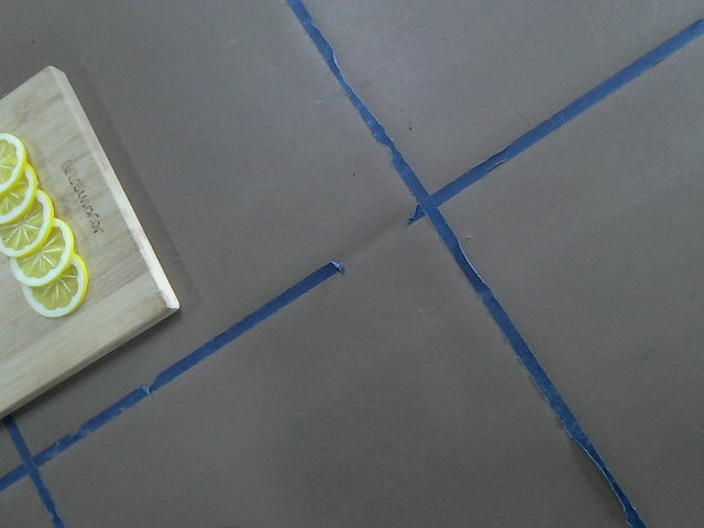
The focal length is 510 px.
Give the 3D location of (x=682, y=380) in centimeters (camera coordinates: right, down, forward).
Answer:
(22.3, 8.0, 34.4)

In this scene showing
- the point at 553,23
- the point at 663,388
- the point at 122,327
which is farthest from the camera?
the point at 122,327

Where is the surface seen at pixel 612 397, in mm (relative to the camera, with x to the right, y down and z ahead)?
(179, 94, 351)

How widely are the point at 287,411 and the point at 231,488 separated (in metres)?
0.076

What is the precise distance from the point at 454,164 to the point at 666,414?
0.226 meters

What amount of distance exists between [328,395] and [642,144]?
0.956 feet

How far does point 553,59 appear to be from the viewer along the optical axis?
37.4 cm

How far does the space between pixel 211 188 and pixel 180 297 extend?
3.64 inches

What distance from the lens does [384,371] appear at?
0.381 m

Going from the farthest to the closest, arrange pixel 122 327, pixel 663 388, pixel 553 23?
pixel 122 327
pixel 553 23
pixel 663 388

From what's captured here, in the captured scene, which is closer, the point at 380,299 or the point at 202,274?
the point at 380,299

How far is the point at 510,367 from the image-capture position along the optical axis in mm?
365

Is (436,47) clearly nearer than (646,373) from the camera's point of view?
No

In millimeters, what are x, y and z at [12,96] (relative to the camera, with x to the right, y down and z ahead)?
(-297, -145, 441)

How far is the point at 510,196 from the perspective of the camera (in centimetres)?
37.2

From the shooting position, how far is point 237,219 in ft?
1.348

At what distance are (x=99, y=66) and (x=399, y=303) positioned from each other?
33.3 centimetres

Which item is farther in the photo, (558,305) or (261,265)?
(261,265)

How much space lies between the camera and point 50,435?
1.406 feet

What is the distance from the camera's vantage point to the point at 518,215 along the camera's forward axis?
14.59 inches

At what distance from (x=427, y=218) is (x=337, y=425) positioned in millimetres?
171

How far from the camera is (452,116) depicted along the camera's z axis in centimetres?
38.4

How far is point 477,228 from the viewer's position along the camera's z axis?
37.5 cm
